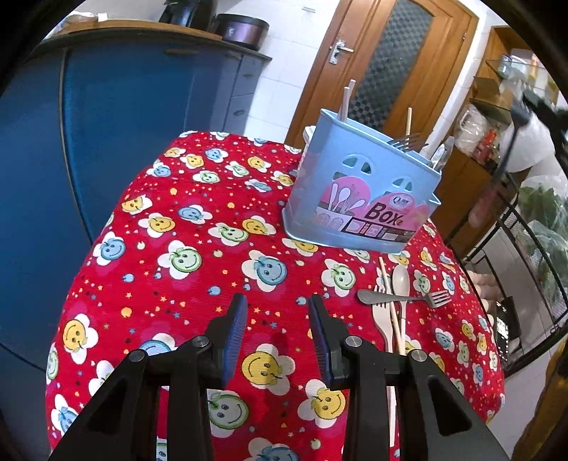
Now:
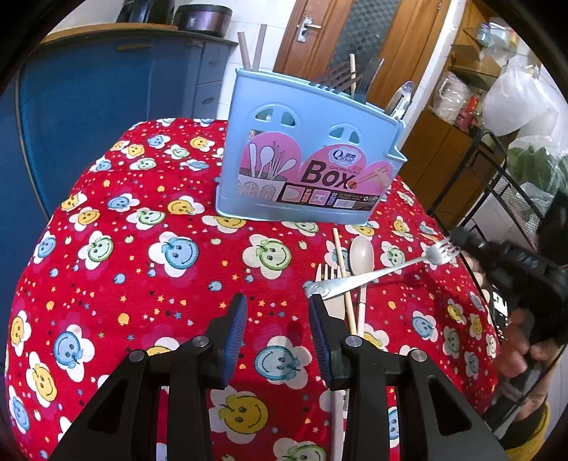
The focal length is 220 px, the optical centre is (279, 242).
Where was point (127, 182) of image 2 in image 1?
[196, 194]
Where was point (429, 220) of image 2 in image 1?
[447, 251]
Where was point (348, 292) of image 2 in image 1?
[393, 309]
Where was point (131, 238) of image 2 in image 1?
[220, 252]
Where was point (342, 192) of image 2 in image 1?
[390, 227]
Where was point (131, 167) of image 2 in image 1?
[195, 178]
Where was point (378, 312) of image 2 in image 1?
[413, 326]
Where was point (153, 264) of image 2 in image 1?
[247, 279]
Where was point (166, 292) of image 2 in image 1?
[262, 304]
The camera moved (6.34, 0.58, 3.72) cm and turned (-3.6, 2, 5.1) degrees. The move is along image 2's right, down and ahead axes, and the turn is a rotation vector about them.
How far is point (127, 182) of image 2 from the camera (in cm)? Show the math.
Same point in image 1: (196, 194)
Lens distortion: too large to triangulate
Depth by eye ≈ 21.1 cm
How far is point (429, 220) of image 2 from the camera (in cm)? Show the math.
Same point in image 1: (447, 251)
Lens distortion: too large to triangulate
Depth by eye ≈ 34.6 cm
